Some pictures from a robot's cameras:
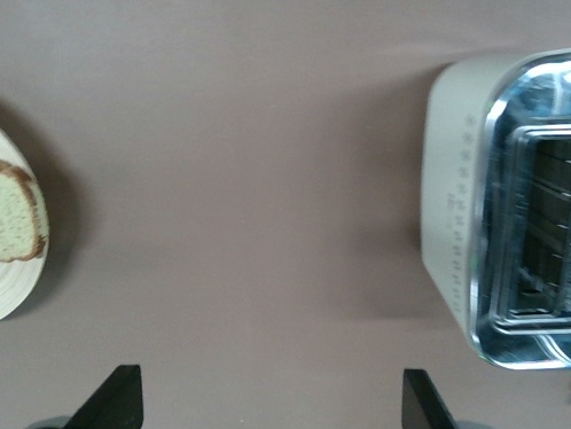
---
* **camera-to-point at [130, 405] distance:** 14.3 centimeters.
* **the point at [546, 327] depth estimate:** 33.9 centimeters.
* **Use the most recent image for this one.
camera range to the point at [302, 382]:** 57.8 centimeters.
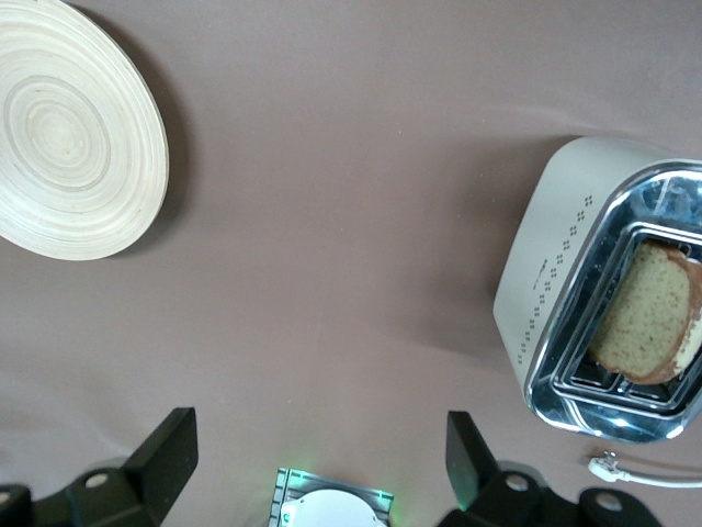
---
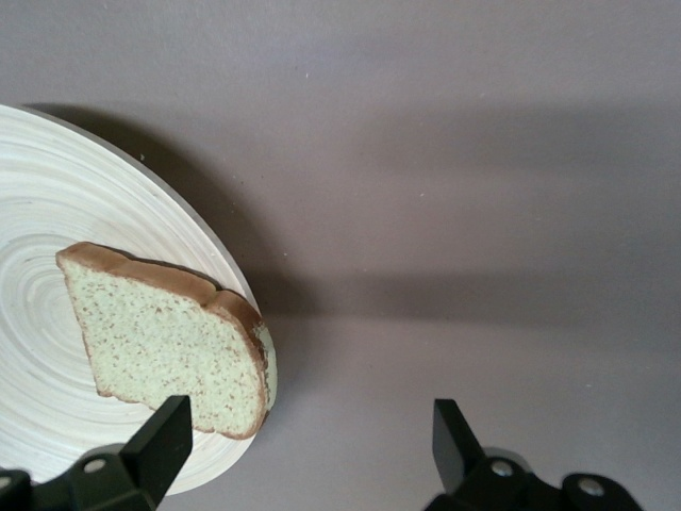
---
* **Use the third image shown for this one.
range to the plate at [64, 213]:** 24.1 centimeters.
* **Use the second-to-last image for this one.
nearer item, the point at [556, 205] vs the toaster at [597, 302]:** The toaster at [597, 302].
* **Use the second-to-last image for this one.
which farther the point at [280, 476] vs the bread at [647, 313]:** The point at [280, 476].
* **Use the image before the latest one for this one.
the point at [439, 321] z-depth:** 55.8 centimeters.
